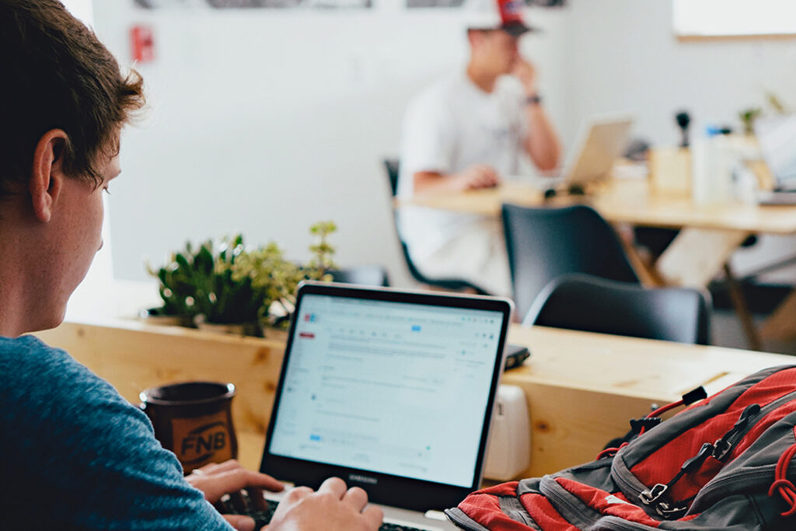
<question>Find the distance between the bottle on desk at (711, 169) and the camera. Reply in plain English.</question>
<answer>I'd say 3.48 meters.</answer>
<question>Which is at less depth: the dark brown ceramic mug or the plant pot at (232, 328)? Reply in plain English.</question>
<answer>It looks like the dark brown ceramic mug is nearer.</answer>
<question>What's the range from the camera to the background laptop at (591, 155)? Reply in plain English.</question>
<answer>The camera is 3.76 meters from the background laptop at (591, 155).</answer>
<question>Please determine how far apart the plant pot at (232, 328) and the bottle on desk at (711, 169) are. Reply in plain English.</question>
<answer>It comes to 1.84 meters.</answer>
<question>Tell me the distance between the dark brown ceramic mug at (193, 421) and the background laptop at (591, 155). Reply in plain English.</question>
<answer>Roughly 2.23 meters.</answer>
